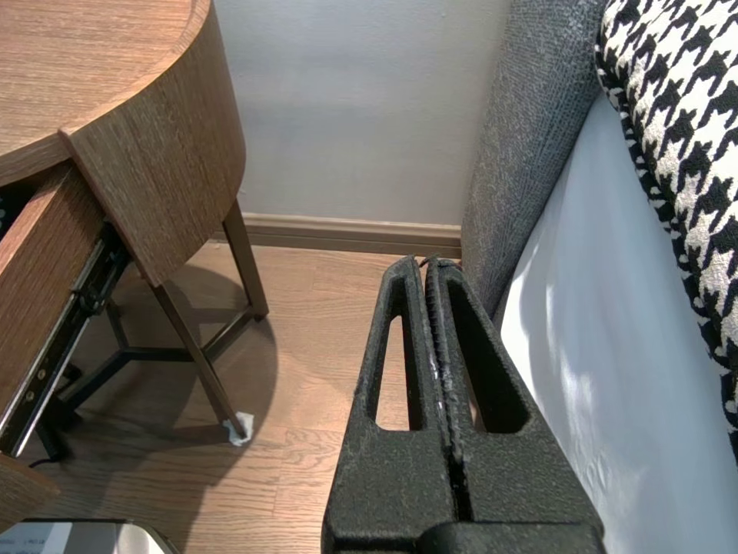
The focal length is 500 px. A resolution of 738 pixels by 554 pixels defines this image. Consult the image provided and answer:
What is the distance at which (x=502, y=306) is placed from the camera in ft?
1.67

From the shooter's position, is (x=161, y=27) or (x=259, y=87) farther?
(x=259, y=87)

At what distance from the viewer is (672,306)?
20.8 centimetres

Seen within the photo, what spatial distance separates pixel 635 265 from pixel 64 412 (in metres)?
0.92

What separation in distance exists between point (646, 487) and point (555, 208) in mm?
202

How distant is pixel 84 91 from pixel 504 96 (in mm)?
339

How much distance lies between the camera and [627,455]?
0.24 metres

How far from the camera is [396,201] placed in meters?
0.83

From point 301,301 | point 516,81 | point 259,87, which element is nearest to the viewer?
point 516,81

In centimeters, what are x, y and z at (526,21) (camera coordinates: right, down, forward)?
(12.0, -19.4, 37.5)

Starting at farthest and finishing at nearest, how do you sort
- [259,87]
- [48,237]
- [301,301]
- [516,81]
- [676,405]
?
[301,301], [259,87], [516,81], [48,237], [676,405]

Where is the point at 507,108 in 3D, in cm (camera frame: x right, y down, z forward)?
(12.1, -14.6, 43.2)

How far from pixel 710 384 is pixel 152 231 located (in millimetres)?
340

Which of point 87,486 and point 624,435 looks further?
point 87,486

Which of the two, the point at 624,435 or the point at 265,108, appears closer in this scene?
the point at 624,435

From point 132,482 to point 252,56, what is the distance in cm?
69.4

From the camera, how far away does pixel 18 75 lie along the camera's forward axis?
309mm

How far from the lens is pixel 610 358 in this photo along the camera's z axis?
257mm

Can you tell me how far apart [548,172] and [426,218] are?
0.49 m

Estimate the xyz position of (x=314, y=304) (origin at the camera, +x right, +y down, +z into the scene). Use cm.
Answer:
(-11.7, 5.7, 104.4)

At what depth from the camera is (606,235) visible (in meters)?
0.26

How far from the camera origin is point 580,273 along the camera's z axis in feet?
0.96

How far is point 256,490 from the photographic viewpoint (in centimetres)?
80.2
